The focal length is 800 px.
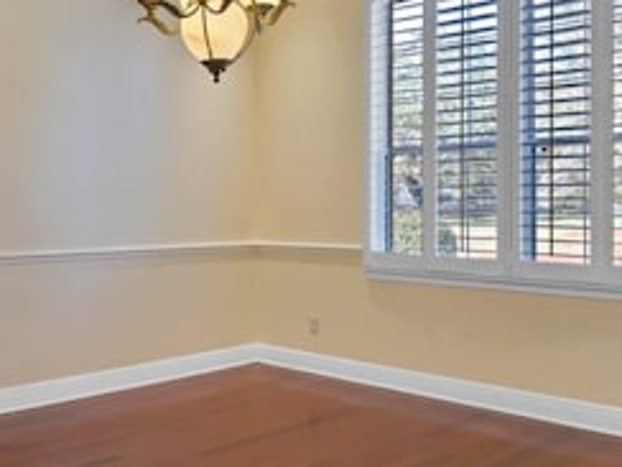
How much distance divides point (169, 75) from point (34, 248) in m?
1.59

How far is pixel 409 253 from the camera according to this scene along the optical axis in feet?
17.8

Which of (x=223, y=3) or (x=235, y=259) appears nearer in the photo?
(x=223, y=3)

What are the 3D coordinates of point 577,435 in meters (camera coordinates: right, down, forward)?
(1.35, 1.06, 4.68)

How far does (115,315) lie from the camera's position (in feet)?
16.6

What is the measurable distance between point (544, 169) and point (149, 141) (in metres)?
2.39

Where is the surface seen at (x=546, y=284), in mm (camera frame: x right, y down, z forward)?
(1273, 279, 4919)

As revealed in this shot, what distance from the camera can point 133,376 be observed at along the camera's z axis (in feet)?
16.9

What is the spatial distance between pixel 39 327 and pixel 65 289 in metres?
0.29

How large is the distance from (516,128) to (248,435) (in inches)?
91.0

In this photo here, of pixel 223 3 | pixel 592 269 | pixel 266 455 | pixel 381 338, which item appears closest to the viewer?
pixel 223 3

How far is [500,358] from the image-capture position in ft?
16.8

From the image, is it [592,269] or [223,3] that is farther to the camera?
[592,269]

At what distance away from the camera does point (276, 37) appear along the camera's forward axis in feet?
19.5

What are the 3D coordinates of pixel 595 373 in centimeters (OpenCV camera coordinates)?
(149, 76, 483)

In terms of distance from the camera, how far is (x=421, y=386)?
5384 mm

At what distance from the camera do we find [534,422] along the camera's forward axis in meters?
4.88

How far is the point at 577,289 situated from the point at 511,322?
1.45 ft

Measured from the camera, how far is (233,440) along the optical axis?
13.8 ft

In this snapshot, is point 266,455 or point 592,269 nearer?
point 266,455

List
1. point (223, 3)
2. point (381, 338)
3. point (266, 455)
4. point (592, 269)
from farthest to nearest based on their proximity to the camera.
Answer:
point (381, 338) → point (592, 269) → point (266, 455) → point (223, 3)

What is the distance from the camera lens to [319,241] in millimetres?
5828

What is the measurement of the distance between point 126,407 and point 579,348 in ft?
8.45
